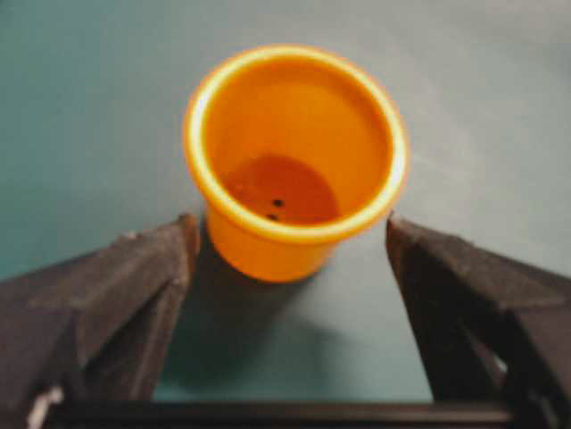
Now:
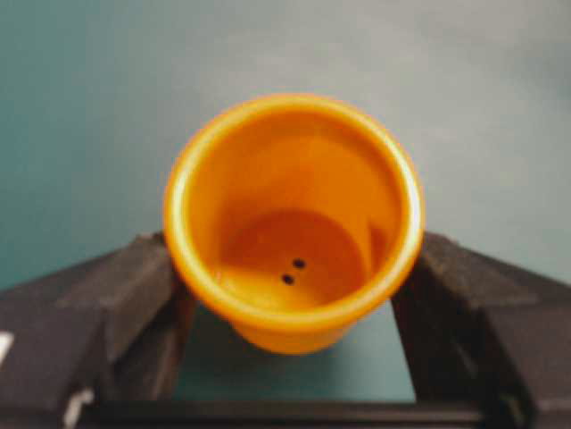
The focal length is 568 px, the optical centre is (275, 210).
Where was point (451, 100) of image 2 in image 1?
[501, 87]
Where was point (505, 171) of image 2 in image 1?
[551, 150]
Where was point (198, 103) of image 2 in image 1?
hidden
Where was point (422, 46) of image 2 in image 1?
[475, 40]
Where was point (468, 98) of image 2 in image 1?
[517, 86]
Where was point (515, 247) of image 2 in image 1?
[562, 216]
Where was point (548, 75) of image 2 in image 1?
out of view
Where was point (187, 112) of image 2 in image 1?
hidden
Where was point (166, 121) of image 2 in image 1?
hidden
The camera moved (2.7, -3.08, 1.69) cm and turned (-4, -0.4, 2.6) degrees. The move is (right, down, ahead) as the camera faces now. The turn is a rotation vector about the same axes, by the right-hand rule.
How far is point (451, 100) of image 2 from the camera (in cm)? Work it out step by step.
In image 1: (501, 87)
Lens distortion: small
Corrected for the turn = (501, 87) rotated by (4, 0.4, -2.6) degrees = (503, 34)
Disparity in y = 34 - 100 = -66 px
Pixels from centre = 34 - 210 = -176 px
Depth = (focal length * move down - pixels from centre * move ahead) / disparity = (568 * (-3.08) - (-176) * 1.69) / (-66) = (-1749.44 - (-297.44)) / (-66) = -1452 / (-66) = 22.0 cm
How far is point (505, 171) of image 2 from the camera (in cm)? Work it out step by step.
In image 1: (551, 150)
Lens distortion: small
Corrected for the turn = (551, 150) rotated by (4, 0.4, -2.6) degrees = (555, 96)
Disparity in y = 96 - 171 = -75 px
Pixels from centre = 96 - 210 = -114 px
Depth = (focal length * move down - pixels from centre * move ahead) / disparity = (568 * (-3.08) - (-114) * 1.69) / (-75) = (-1749.44 - (-192.66)) / (-75) = -1556.78 / (-75) = 20.8 cm
